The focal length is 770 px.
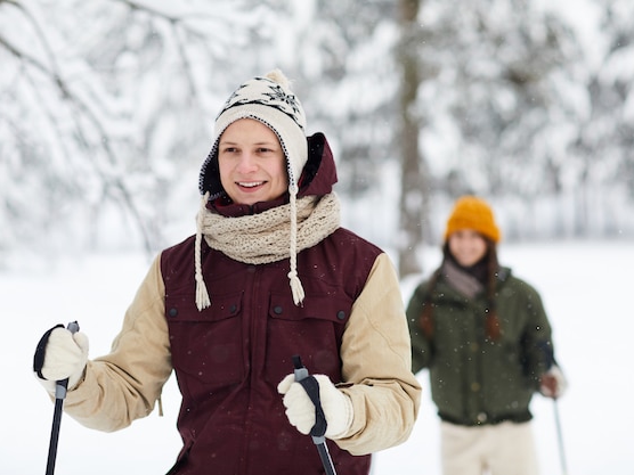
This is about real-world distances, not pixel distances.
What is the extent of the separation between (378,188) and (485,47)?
7.60 meters

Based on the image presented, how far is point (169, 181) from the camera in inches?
216

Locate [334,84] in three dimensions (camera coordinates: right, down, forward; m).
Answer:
(0.38, -3.31, 16.67)

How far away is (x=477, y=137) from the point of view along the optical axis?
53.7 ft

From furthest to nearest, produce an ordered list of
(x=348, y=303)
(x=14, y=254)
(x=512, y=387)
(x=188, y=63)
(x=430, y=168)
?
(x=430, y=168)
(x=14, y=254)
(x=188, y=63)
(x=512, y=387)
(x=348, y=303)

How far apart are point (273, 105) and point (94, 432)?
5.29 m

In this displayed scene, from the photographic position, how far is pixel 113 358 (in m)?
2.33

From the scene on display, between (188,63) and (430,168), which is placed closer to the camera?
(188,63)

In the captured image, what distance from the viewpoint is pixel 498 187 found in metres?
19.2

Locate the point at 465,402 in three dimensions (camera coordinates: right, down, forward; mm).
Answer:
(840, 933, 4346)

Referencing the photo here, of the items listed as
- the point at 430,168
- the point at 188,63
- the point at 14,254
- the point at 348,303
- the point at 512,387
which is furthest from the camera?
the point at 430,168

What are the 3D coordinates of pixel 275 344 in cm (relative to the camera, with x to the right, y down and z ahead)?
(-11, 30, 212)

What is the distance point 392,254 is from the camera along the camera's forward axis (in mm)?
20731

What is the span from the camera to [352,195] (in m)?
20.1

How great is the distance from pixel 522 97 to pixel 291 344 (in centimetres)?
1293

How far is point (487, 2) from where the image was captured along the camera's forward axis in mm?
12871

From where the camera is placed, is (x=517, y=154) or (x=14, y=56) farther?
(x=517, y=154)

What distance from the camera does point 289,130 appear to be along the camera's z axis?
2.30m

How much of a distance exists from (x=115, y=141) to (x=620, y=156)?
1777 centimetres

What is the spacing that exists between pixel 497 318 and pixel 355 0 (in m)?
11.3

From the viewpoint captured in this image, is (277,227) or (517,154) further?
(517,154)

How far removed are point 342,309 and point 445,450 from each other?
2544 mm

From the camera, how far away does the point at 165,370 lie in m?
2.41
